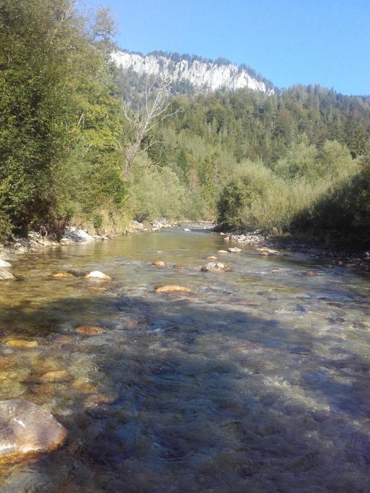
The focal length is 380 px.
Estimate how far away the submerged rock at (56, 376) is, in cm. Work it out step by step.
Endpoints: (40, 378), (69, 374)
Physical size ≈ 33.2 cm
Size in pixels = √((69 − 40)² + (378 − 374)²) = 29 px
Distance = focal length × physical size ÷ size in pixels = 380 × 33.2 ÷ 29 = 435.0 cm
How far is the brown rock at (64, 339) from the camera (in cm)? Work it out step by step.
Endpoints: (52, 339), (73, 339)
Physical size ≈ 29.6 cm
Size in pixels = 73 − 52 = 21 px
Distance = focal length × physical size ÷ size in pixels = 380 × 29.6 ÷ 21 = 535.6 cm
